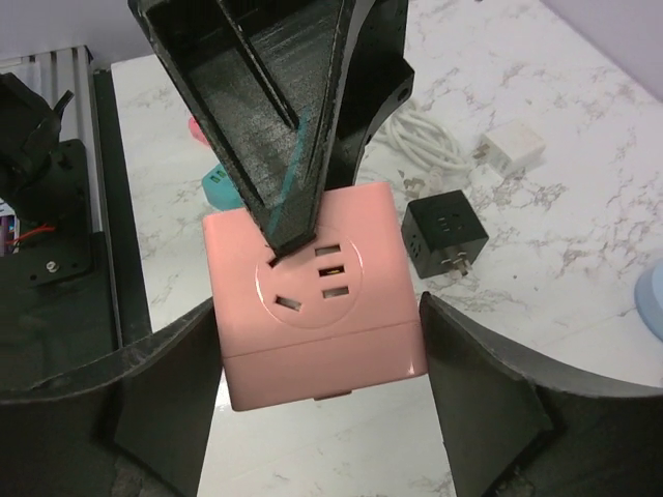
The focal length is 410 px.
[request] Sideways adjustment for the black plug at pixel (445,237)?
[reply] I need to move sideways to line up with the black plug at pixel (445,237), and the move is 4.3in right.
[request] How far must I push the gripper forward so the fingertips line up with the black plug at pixel (445,237)?
[reply] To be level with the black plug at pixel (445,237), the gripper must still advance 6.6in.
[request] The pink cube socket at pixel (321,323) — depth?
[reply] From the viewpoint of this photo, the pink cube socket at pixel (321,323) is 4.6in away.
